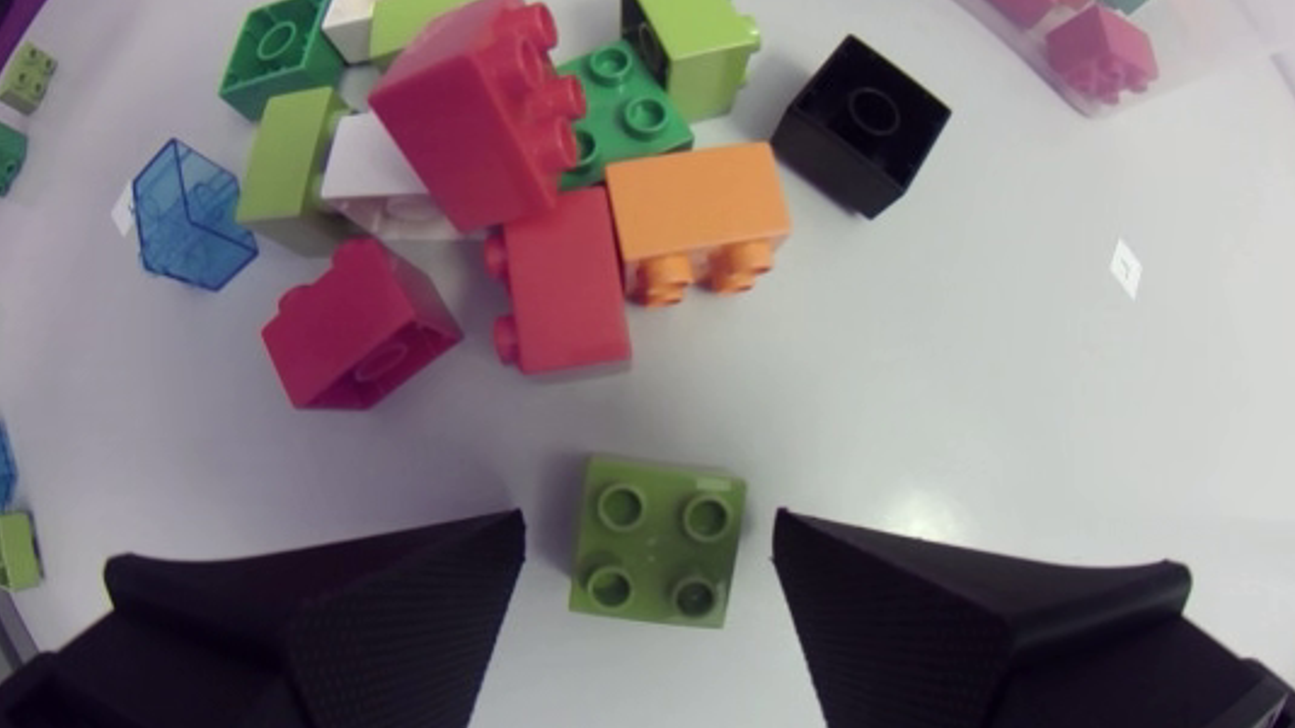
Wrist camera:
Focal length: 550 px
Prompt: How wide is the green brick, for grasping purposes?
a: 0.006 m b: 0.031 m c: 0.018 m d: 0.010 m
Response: b

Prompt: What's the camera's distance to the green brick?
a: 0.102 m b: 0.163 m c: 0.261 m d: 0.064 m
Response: a

